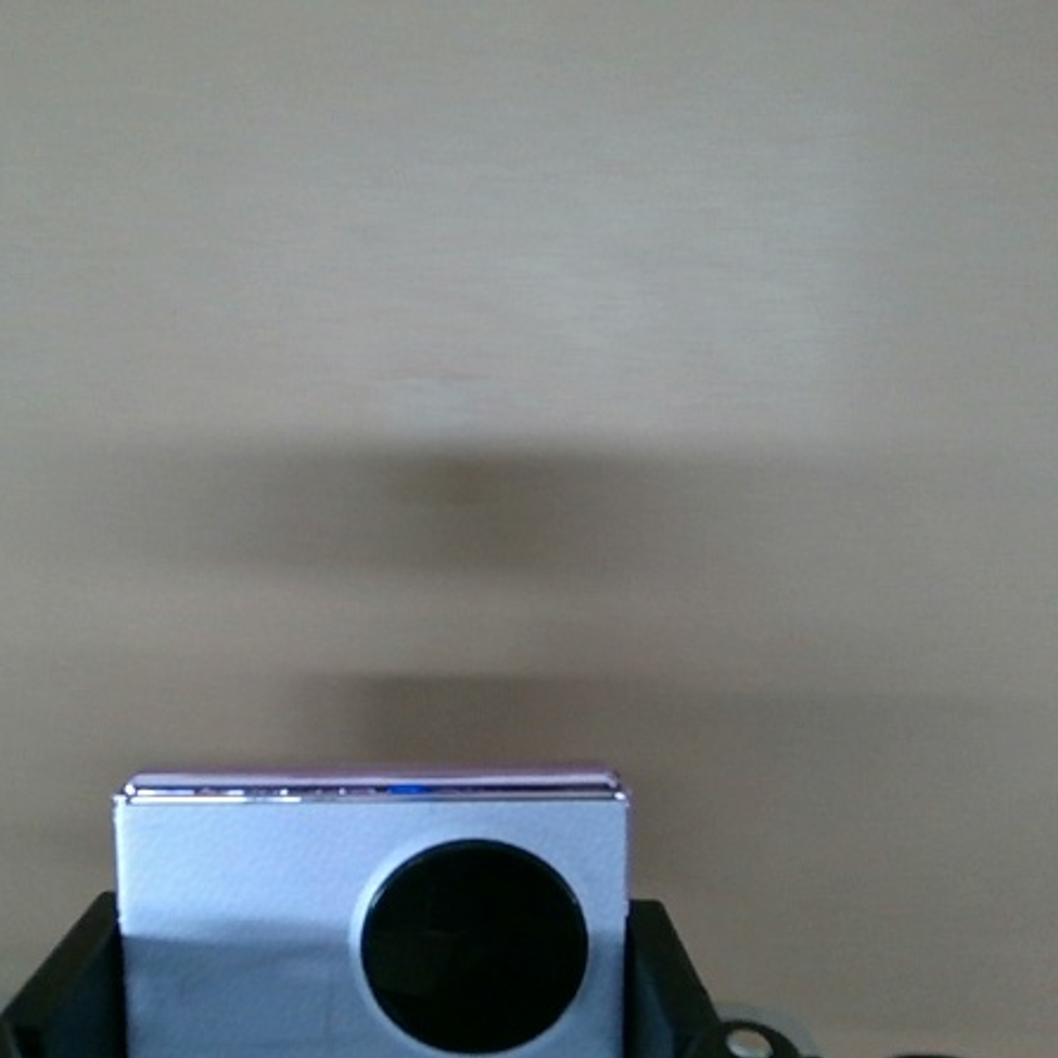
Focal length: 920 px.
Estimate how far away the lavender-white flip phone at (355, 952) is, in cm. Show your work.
Actual span: about 7.1 cm
Edge pixels: (126, 952), (622, 952)
Span in the image = 622 - 126 = 496 px
Depth = focal length * actual span / span in the image = 920 * 7.1 / 496 = 13.2 cm
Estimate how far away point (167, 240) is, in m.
0.21
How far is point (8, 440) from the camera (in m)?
0.22
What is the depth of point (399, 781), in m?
0.13
